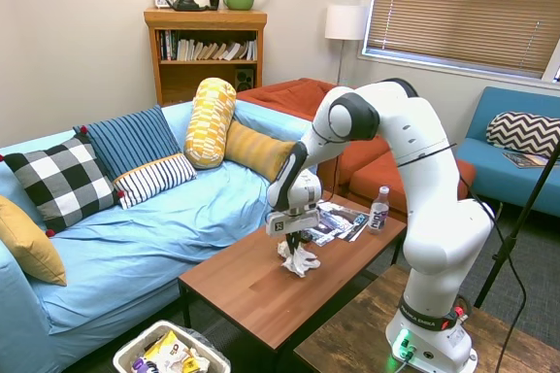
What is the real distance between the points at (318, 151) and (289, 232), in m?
0.400
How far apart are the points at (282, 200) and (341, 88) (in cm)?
35.2
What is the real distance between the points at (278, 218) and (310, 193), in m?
0.172
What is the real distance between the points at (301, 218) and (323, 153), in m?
0.365
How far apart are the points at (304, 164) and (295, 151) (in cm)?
4.5
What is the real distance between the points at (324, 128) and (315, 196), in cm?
26.8
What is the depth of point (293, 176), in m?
1.078
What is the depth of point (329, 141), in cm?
98.9
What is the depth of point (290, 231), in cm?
135.0
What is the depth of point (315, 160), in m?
1.037
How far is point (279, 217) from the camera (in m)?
1.310
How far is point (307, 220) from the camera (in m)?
1.360
